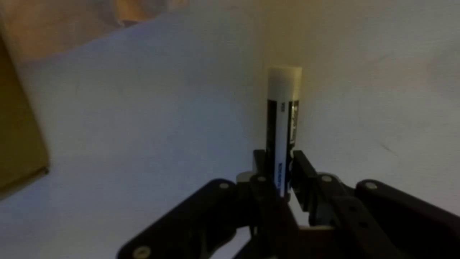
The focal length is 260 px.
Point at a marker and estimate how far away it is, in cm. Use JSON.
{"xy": [285, 76], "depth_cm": 13.9}
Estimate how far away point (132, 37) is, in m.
0.185
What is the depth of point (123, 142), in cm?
20.2
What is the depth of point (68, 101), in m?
0.201
